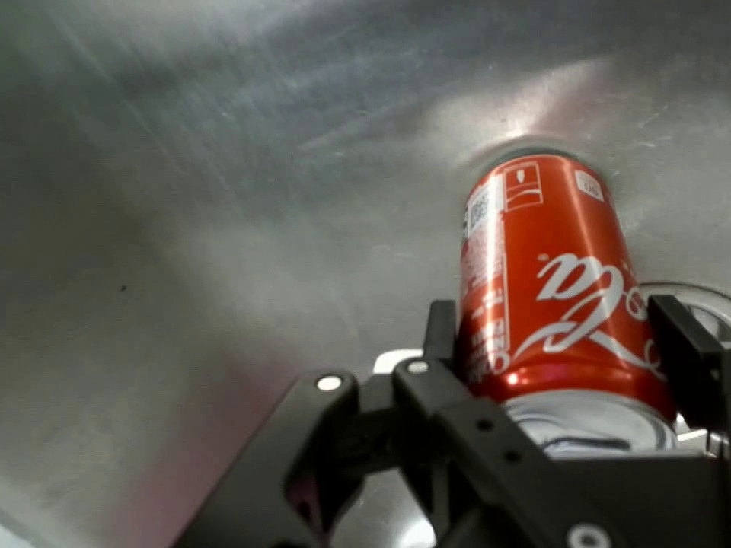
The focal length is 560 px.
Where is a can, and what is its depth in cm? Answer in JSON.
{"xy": [557, 352], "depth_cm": 11.4}
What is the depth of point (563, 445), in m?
0.118
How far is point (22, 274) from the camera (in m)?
0.147
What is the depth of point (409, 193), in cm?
20.4
